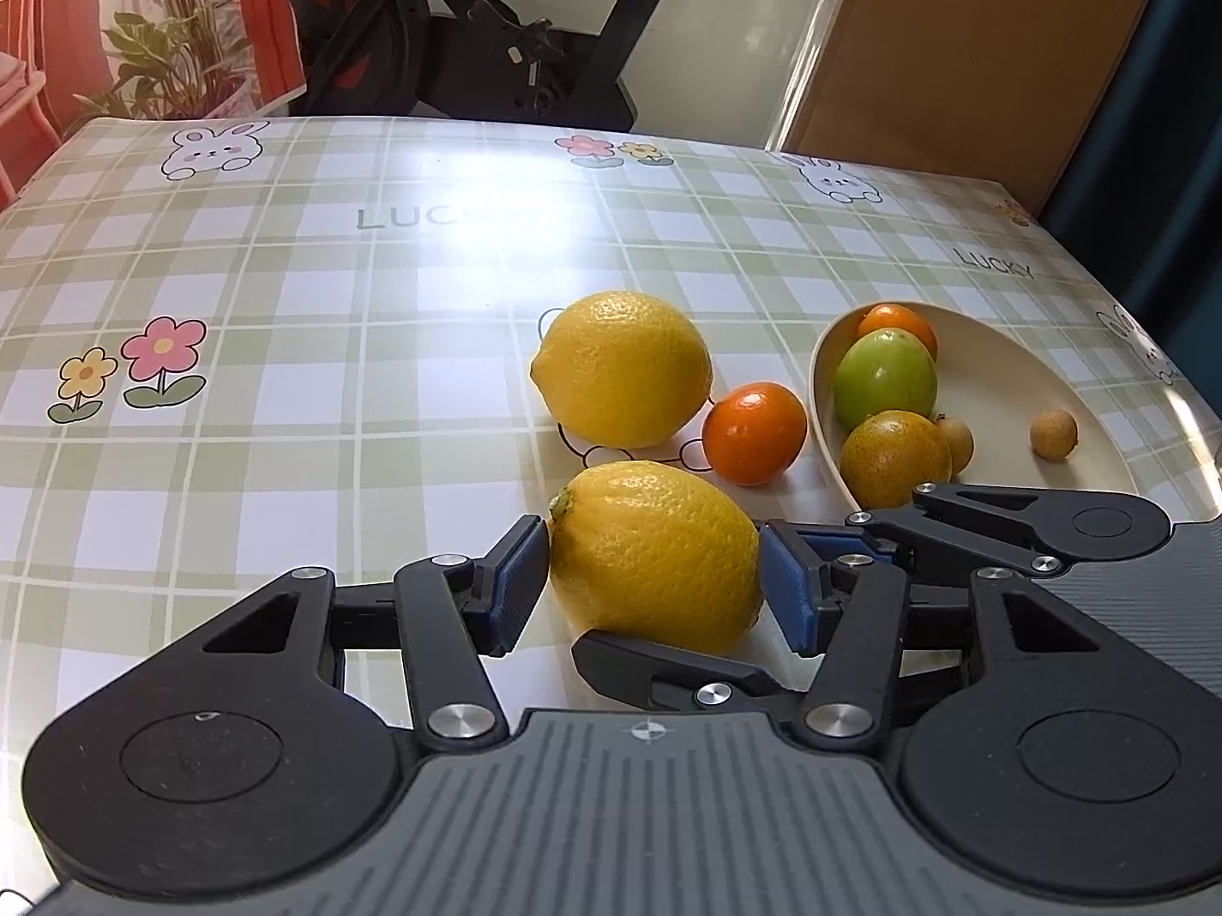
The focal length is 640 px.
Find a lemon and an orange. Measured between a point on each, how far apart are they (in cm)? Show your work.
Lemon: pixel (622, 368), depth ≈ 20.6 cm
Orange: pixel (755, 430), depth ≈ 22.4 cm
Difference across the image ≈ 5.1 cm
Depth difference = 22.4 - 20.6 = 1.8 cm
Distance = √(difference across the image² + depth difference²) = √(5.1² + 1.8²) = 5.4 cm
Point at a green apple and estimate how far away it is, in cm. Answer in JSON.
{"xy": [884, 371], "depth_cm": 24.5}
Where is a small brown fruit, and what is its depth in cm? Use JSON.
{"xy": [1050, 430], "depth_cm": 28.1}
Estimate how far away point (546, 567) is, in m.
0.140
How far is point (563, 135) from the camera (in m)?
0.427
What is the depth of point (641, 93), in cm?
127.6
